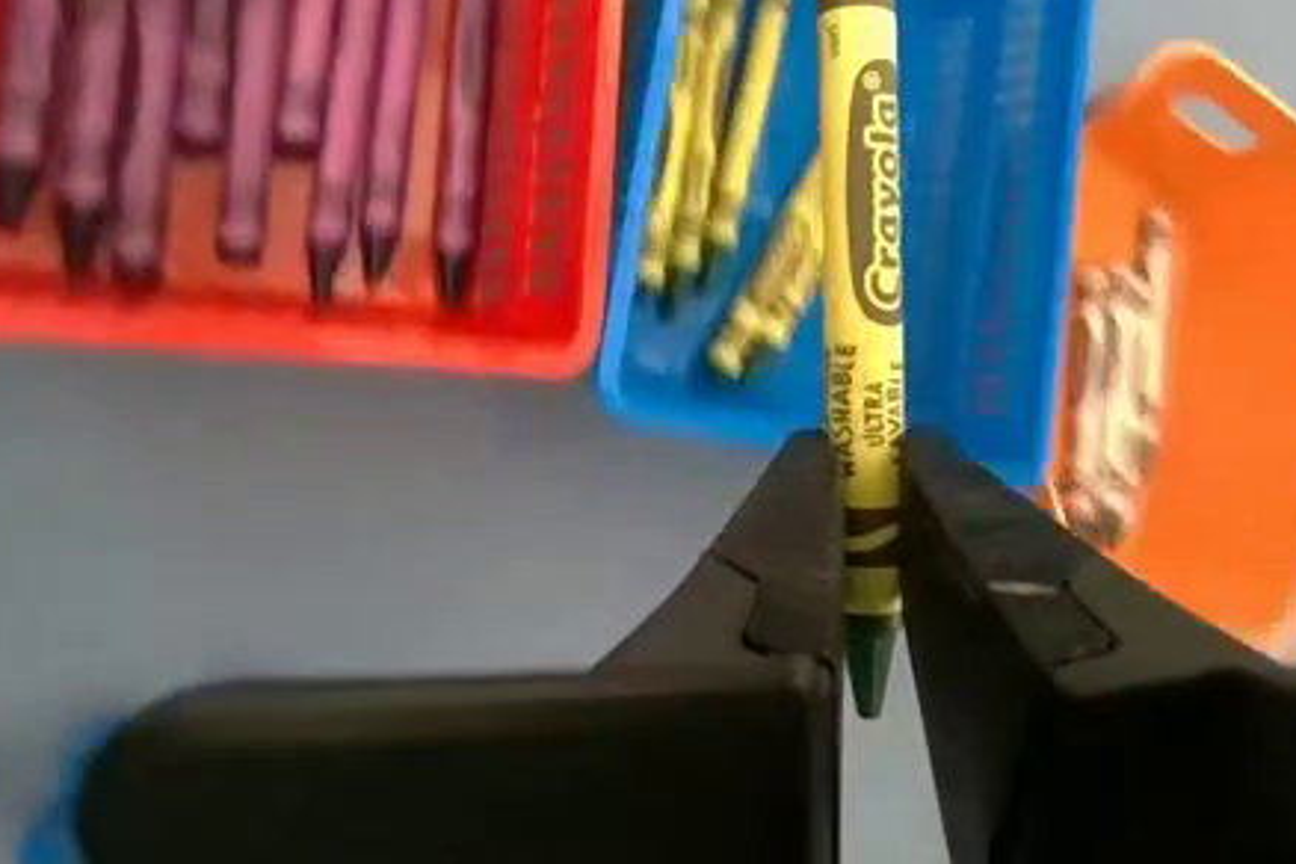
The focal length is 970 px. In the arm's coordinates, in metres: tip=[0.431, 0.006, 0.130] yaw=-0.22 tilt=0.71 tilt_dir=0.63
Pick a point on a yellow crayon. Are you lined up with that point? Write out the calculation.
Yellow crayon: at (856, 244)
Going straight down, the gripper lands at: (533, 487)
Gap right in the picture ≈ -0.010 m, ignoring height (the point only appears right of the landing spot because of the viewpoint)
Gap up in the picture ≈ 0.025 m
Picture right, in the arm's axes = (cos(yaw), sin(yaw)) = (cos(-0.22), sin(-0.22)) = (0.976, -0.218)
Picture up, in the arm's axes = (-sin(yaw), cos(yaw)) = (0.218, 0.976)
Move = gap right × picture right + gap up × picture up = -0.010 × (0.976, -0.218) + 0.025 × (0.218, 0.976) = (-0.004, 0.027) m
Target = tip + move = (0.431, 0.006) + (-0.004, 0.027) = (0.427, 0.033) m
Distance to move = √((-0.004)² + 0.027²) = 0.027 m
Lined up (within 0.02 m)? 0.027 ≥ 0.02, so no
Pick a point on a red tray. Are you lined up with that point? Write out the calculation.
Red tray: at (267, 329)
Going straight down, the gripper lands at: (533, 487)
Gap right in the picture ≈ -0.059 m
Gap up in the picture ≈ 0.024 m
Picture right, in the arm's axes = (cos(yaw), sin(yaw)) = (cos(-0.22), sin(-0.22)) = (0.976, -0.218)
Picture up, in the arm's axes = (-sin(yaw), cos(yaw)) = (0.218, 0.976)
Move = gap right × picture right + gap up × picture up = -0.059 × (0.976, -0.218) + 0.024 × (0.218, 0.976) = (-0.052, 0.036) m
Target = tip + move = (0.431, 0.006) + (-0.052, 0.036) = (0.379, 0.042) m
Distance to move = √((-0.052)² + 0.036²) = 0.063 m
Lined up (within 0.02 m)? 0.063 ≥ 0.02, so no
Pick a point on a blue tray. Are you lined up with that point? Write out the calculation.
Blue tray: at (1010, 125)
Going straight down, the gripper lands at: (533, 487)
Gap right in the picture ≈ 0.113 m
Gap up in the picture ≈ 0.096 m
Picture right, in the arm's axes = (cos(yaw), sin(yaw)) = (cos(-0.22), sin(-0.22)) = (0.976, -0.218)
Picture up, in the arm's axes = (-sin(yaw), cos(yaw)) = (0.218, 0.976)
Move = gap right × picture right + gap up × picture up = 0.113 × (0.976, -0.218) + 0.096 × (0.218, 0.976) = (0.131, 0.069) m
Target = tip + move = (0.431, 0.006) + (0.131, 0.069) = (0.562, 0.075) m
Distance to move = √(0.131² + 0.069²) = 0.148 m
Lined up (within 0.02 m)? 0.148 ≥ 0.02, so no
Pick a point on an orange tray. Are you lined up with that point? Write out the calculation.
Orange tray: at (1244, 332)
Going straight down, the gripper lands at: (533, 487)
Gap right in the picture ≈ 0.221 m
Gap up in the picture ≈ 0.051 m
Picture right, in the arm's axes = (cos(yaw), sin(yaw)) = (cos(-0.22), sin(-0.22)) = (0.976, -0.218)
Picture up, in the arm's axes = (-sin(yaw), cos(yaw)) = (0.218, 0.976)
Move = gap right × picture right + gap up × picture up = 0.221 × (0.976, -0.218) + 0.051 × (0.218, 0.976) = (0.227, 0.002) m
Target = tip + move = (0.431, 0.006) + (0.227, 0.002) = (0.658, 0.008) m
Distance to move = √(0.227² + 0.002²) = 0.227 m
Lined up (within 0.02 m)? 0.227 ≥ 0.02, so no
